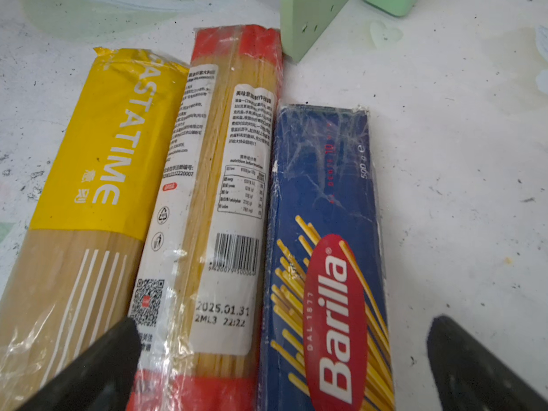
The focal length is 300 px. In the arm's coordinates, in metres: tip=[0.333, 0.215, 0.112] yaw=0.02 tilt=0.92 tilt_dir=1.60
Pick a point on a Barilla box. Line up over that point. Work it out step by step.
Barilla box: pixel (325, 361)
Where the gripper would land: (282, 326)
Offset right in the image ≈ 0.021 m
Offset up in the image ≈ -0.013 m
Image right, in the arm's axes = (cos(yaw), sin(yaw)) = (cos(0.02), sin(0.02)) = (1.000, 0.020)
Image up, in the arm's axes = (-sin(yaw), cos(yaw)) = (-0.020, 1.000)
Move = offset right × image right + offset up × image up = 0.021 × (1.000, 0.020) + (-0.013) × (-0.020, 1.000) = (0.021, -0.013) m
Goal = tip + move = (0.333, 0.215) + (0.021, -0.013) = (0.354, 0.202) m
Distance to move = √(0.021² + (-0.013)²) = 0.025 m
Lined up before moving (within 0.02 m)? 0.025 ≥ 0.02, so no
